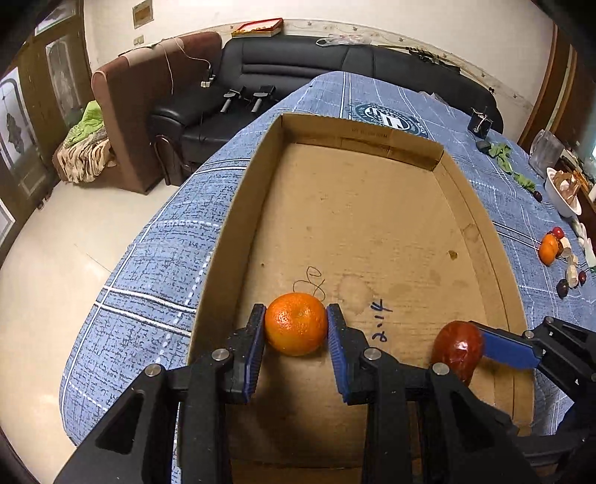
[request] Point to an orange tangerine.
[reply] x=295, y=323
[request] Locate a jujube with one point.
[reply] x=456, y=350
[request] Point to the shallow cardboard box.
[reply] x=372, y=231
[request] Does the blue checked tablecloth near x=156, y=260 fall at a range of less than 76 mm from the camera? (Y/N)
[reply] N
